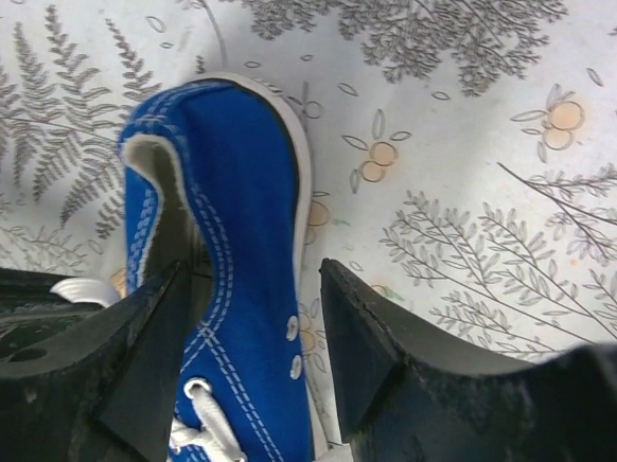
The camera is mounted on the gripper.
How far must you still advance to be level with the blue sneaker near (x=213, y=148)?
13 millimeters.
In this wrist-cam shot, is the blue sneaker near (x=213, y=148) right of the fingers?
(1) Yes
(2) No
2
